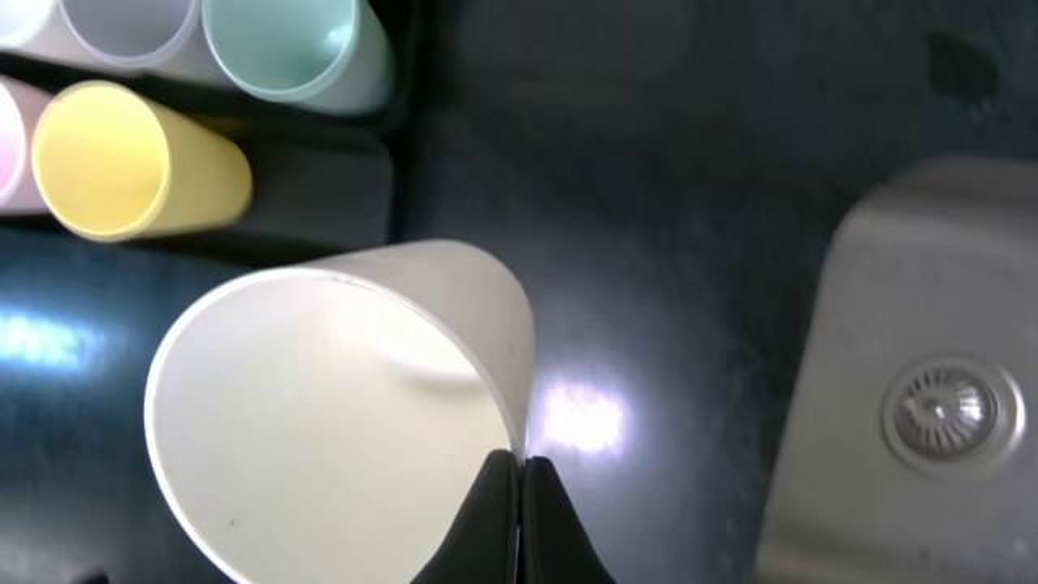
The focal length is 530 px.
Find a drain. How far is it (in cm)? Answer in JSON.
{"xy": [952, 406], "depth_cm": 30.5}
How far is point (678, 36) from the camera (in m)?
0.304
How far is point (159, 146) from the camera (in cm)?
31.3
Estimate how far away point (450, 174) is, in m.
0.329
